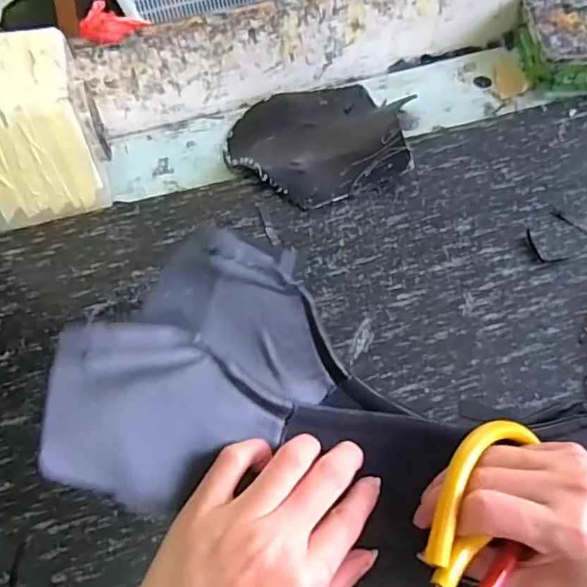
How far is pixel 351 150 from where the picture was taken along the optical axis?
1.656 feet

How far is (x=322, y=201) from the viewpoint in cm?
48.5

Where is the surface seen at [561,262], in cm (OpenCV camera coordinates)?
(21.9, -2.4, 43.5)

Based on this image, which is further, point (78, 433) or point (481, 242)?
point (481, 242)

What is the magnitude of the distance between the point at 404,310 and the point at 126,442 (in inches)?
9.30

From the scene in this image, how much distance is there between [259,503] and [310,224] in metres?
0.279

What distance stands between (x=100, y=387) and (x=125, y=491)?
4.9 centimetres

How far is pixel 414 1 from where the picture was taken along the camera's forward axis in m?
0.574

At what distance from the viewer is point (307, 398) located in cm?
31.7

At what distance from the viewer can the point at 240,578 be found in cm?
22.6

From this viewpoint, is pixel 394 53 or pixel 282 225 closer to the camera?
pixel 282 225

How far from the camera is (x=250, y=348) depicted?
0.995ft

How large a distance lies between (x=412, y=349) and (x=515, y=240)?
137 mm

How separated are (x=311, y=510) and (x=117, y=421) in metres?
0.095

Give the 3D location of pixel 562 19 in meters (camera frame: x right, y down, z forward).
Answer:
(0.283, -0.284, 0.573)

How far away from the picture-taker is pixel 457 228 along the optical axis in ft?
1.517

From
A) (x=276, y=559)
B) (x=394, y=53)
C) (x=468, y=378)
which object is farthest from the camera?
(x=394, y=53)

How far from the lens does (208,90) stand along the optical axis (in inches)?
22.94

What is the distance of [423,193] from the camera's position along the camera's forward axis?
487 millimetres

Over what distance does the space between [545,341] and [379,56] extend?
37.1cm

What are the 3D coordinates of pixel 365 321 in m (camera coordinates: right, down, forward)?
(0.057, 0.022, 0.419)

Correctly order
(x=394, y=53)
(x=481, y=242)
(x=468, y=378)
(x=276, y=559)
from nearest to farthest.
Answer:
(x=276, y=559) < (x=468, y=378) < (x=481, y=242) < (x=394, y=53)

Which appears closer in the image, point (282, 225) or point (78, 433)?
point (78, 433)
